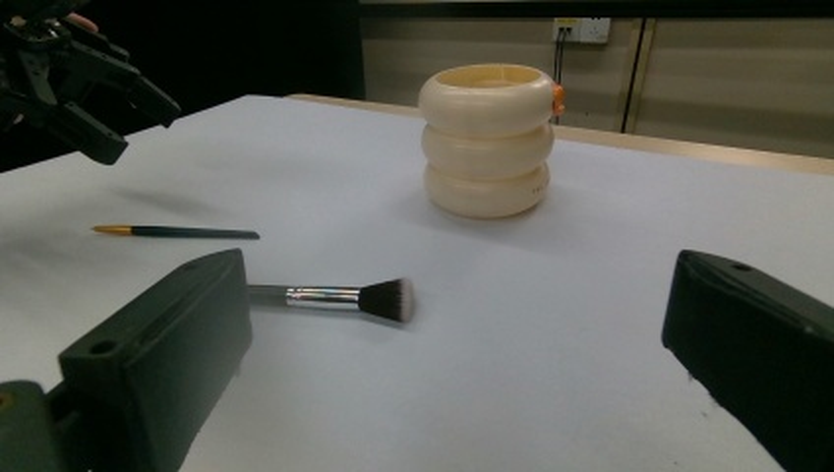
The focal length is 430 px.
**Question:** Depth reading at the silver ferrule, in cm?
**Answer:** ~25.1 cm

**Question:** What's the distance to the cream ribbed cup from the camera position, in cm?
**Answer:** ~29.4 cm

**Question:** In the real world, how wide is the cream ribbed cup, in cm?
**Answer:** ~9.8 cm

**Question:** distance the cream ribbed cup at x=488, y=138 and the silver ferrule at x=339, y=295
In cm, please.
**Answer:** ~14.6 cm

